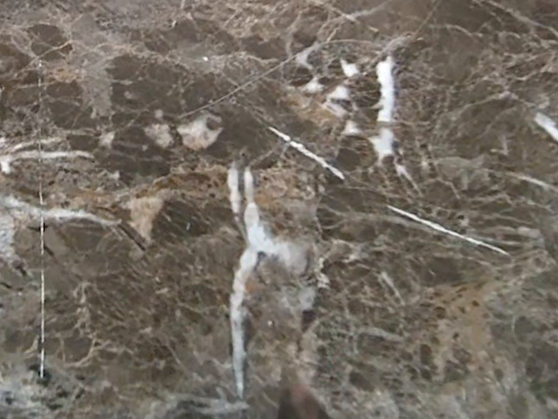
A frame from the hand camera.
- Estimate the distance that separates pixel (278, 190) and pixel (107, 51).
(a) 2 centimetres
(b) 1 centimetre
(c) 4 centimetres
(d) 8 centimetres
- (d)
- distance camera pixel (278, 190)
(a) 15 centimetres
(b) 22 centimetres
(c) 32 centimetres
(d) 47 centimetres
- (b)
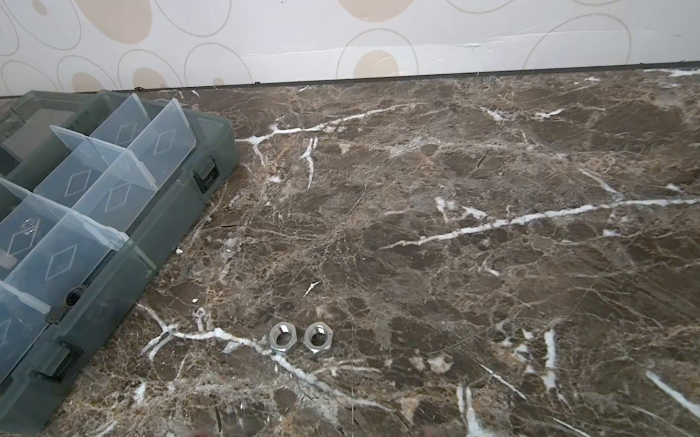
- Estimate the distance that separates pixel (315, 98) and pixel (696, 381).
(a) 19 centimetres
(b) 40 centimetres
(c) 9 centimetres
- (b)
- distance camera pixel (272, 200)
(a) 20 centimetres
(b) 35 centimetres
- (b)
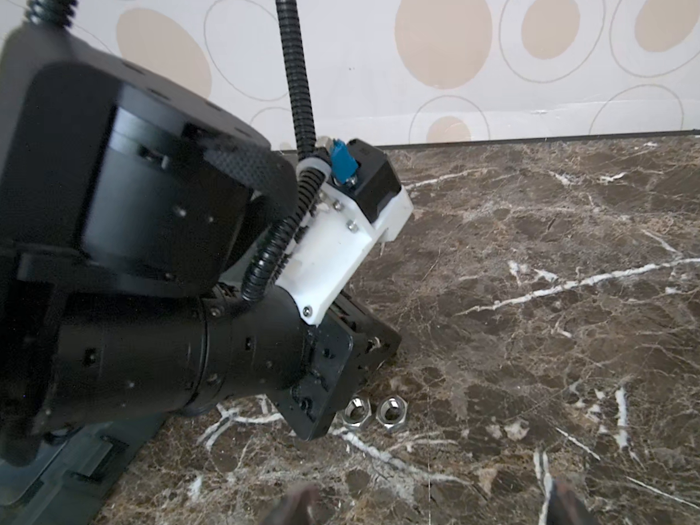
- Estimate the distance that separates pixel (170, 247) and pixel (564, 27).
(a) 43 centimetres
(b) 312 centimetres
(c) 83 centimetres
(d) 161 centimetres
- (a)
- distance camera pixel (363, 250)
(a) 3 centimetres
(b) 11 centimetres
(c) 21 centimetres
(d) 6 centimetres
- (c)
